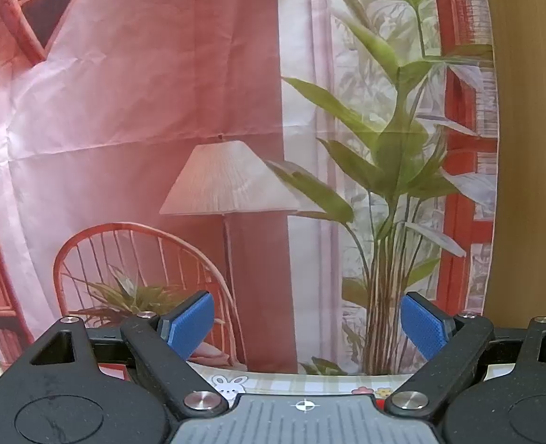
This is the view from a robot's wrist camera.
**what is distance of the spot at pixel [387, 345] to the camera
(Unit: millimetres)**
It's roughly 657 mm from the lens.

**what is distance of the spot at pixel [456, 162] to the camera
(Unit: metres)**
Around 0.526 m.

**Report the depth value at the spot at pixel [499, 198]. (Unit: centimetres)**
The depth is 52.7 cm.

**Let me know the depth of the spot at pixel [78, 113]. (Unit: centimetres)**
Close to 51.7 cm.

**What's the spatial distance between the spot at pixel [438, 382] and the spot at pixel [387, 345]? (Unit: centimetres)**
~66.3 cm

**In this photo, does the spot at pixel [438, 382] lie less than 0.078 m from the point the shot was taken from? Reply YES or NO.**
YES.

